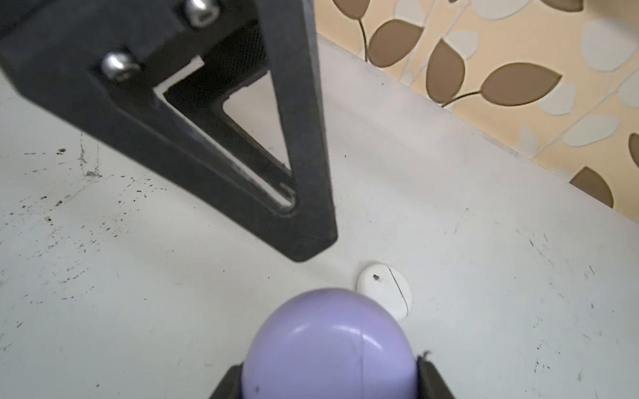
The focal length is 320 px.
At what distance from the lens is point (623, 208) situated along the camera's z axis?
23.25 inches

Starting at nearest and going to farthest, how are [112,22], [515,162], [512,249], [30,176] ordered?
1. [112,22]
2. [30,176]
3. [512,249]
4. [515,162]

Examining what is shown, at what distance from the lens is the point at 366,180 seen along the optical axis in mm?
378

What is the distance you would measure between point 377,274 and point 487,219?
0.225m

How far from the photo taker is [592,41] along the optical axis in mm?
470

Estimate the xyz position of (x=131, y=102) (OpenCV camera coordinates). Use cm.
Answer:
(-4.4, -2.1, 7.7)

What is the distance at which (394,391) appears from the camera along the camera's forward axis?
0.267ft

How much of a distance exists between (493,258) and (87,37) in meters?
0.406

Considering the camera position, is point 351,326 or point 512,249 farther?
point 512,249

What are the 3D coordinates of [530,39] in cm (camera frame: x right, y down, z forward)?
(33.2, -23.5, 49.8)

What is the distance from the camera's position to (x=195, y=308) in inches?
9.01

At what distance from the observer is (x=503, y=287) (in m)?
0.348

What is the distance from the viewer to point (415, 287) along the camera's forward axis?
307mm

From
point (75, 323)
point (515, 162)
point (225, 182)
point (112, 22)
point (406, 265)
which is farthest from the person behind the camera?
point (515, 162)

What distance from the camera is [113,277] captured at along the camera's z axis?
0.734 feet

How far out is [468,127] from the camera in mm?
559

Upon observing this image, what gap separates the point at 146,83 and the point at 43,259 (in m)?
0.204

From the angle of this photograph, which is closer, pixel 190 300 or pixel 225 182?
pixel 225 182

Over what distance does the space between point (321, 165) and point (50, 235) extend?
0.234m

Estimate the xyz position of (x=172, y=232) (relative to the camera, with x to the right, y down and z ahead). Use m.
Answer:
(-0.115, 0.025, 0.257)

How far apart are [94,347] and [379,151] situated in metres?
0.342

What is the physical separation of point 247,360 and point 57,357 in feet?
0.563

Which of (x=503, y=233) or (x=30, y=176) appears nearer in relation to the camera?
(x=30, y=176)
